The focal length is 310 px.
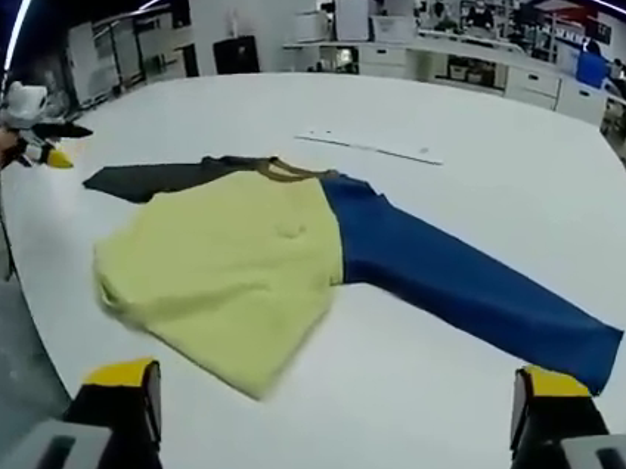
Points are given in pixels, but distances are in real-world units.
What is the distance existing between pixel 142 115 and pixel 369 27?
1.997 metres

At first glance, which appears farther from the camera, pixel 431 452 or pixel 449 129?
pixel 449 129

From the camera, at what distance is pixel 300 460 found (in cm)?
18.4

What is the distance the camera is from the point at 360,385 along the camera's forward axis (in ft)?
0.746

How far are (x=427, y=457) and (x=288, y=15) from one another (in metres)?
3.506

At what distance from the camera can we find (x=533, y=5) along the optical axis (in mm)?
3271

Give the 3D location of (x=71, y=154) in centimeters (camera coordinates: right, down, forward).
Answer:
(-82.0, -25.9, 79.3)

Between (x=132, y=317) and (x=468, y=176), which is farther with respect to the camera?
(x=468, y=176)

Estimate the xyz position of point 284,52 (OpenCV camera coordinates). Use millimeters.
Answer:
(-319, -1855, 2786)

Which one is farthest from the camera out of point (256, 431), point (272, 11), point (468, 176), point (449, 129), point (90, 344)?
point (272, 11)

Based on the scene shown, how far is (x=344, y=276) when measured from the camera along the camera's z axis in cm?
31.2

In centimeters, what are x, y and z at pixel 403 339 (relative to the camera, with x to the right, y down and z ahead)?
(7.8, 9.3, 25.3)

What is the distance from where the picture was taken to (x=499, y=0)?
359.0cm

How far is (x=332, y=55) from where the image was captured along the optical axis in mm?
2941

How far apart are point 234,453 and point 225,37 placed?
333.1cm

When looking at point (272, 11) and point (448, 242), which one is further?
point (272, 11)

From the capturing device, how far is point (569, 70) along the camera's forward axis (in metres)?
1.582

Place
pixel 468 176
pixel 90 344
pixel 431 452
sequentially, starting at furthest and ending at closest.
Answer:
pixel 468 176 → pixel 90 344 → pixel 431 452

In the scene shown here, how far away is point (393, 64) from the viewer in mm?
2096

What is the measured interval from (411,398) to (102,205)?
1.894ft

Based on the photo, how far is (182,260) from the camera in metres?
0.344

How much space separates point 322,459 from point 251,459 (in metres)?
0.053

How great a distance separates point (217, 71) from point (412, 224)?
2933mm
